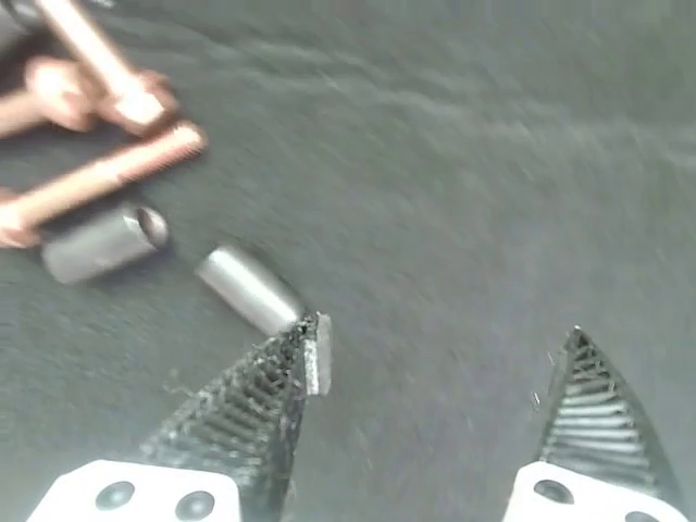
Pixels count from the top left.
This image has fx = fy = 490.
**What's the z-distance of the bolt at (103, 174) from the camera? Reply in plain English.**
It's roughly 15.6 cm from the lens.

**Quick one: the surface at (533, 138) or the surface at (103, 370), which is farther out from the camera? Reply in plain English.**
The surface at (103, 370) lies farther out.

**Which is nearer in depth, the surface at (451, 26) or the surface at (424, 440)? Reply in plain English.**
The surface at (451, 26), by the look of it.

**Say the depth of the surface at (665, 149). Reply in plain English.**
Approximately 16.0 cm.

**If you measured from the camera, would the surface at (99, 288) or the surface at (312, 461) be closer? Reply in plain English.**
The surface at (99, 288) is closest.

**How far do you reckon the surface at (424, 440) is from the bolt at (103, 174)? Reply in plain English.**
Looks like 15.8 cm.

